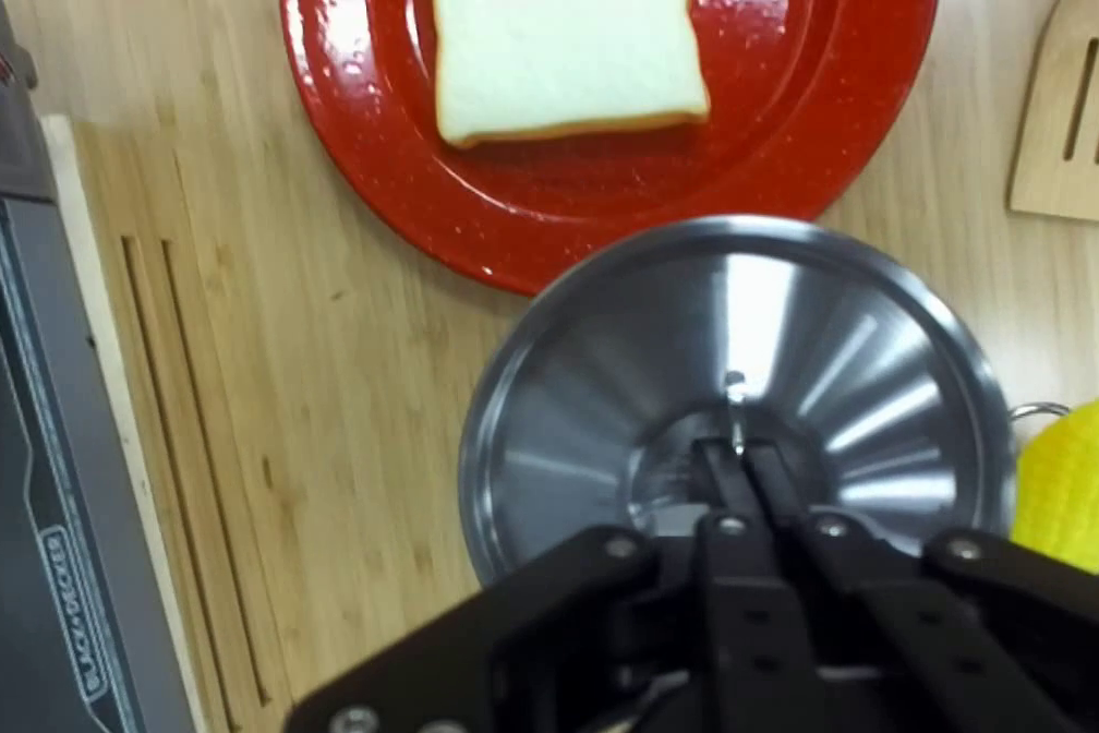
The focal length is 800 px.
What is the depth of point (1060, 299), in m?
0.327
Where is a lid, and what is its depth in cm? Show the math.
Pixel: (586, 393)
Endpoints: (469, 410), (991, 372)
Span in pixels = √((991 - 469)² + (410 - 372)²) = 523 px
Real span ≈ 11.1 cm
Depth = focal length × real span / span in pixels = 800 × 11.1 / 523 = 17.0 cm
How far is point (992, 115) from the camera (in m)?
0.322
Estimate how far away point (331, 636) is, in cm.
38.6
